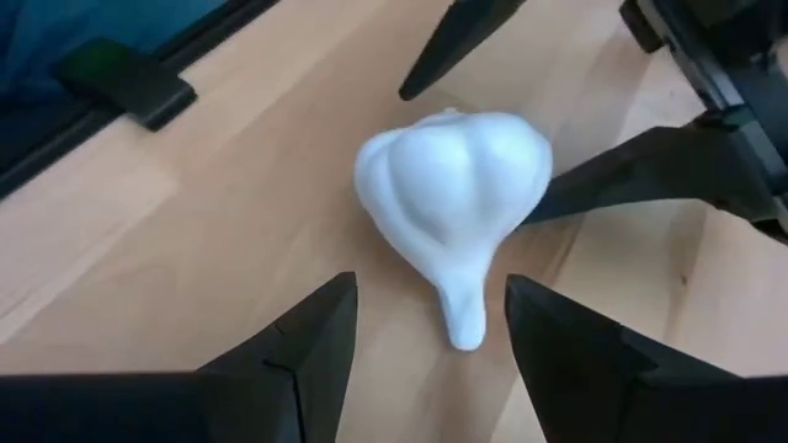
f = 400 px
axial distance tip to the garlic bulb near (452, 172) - 0.6cm
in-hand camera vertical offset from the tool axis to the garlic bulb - up 3.1cm
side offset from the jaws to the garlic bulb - right 0.4cm
